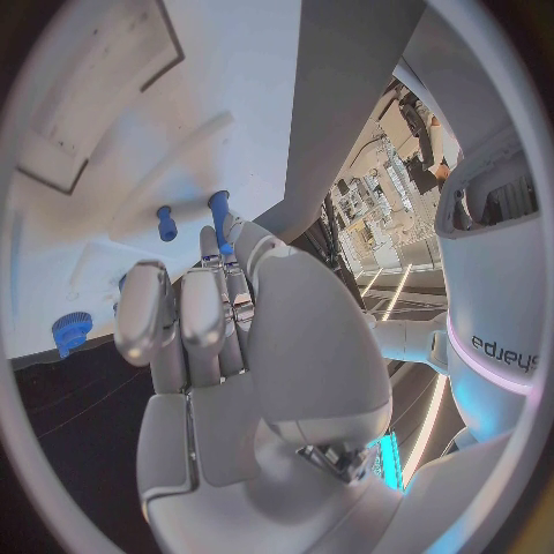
direct distance the surface at 351,122–the surface at 298,112 (millimeters) = 104
the surface at 149,251 depth (from camera) (millimeters) = 127
the surface at 240,125 camera distance (millimeters) = 89
distance from camera to the surface at 191,206 (millimeters) = 122
foreground pick, the surface at 298,112 vs the surface at 329,216 = surface at 298,112
the surface at 150,177 depth value (millimeters) = 73
the surface at 351,122 camera distance (millimeters) = 149
